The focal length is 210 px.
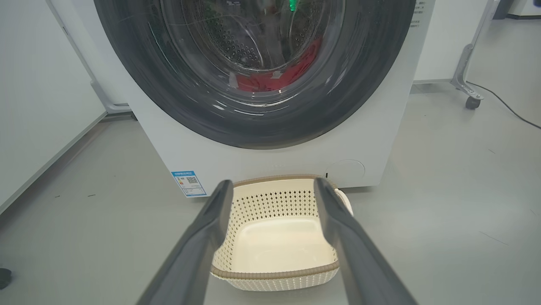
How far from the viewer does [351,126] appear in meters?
0.45

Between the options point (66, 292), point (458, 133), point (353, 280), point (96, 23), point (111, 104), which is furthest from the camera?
point (111, 104)

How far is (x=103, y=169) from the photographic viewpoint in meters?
0.83

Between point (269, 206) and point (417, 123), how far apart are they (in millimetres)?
746

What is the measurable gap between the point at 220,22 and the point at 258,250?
49.8cm

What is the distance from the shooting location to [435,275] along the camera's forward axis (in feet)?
1.39

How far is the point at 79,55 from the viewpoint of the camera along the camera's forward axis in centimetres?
96.3

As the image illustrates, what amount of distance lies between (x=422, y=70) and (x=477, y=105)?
279mm

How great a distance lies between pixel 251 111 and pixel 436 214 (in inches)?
21.48

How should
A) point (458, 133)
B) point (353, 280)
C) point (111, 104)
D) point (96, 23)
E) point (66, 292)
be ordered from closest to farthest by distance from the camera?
point (353, 280) < point (96, 23) < point (66, 292) < point (458, 133) < point (111, 104)

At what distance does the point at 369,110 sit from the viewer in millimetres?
422

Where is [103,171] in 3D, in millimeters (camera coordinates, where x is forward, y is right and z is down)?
(825, -679, 31)

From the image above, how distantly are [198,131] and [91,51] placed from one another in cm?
101.9

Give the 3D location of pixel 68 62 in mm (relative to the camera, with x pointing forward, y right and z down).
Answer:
(906, -933, -467)

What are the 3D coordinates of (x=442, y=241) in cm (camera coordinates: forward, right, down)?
(47.6, 41.1, 18.5)

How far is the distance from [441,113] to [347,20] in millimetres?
843

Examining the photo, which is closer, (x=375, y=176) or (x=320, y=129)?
(x=320, y=129)

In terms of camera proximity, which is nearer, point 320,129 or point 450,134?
point 320,129

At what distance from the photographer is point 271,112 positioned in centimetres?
39.7

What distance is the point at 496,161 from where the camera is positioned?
647 millimetres

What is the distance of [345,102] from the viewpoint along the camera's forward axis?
367 millimetres

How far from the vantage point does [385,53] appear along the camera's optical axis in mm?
315

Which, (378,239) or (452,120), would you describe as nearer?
(378,239)
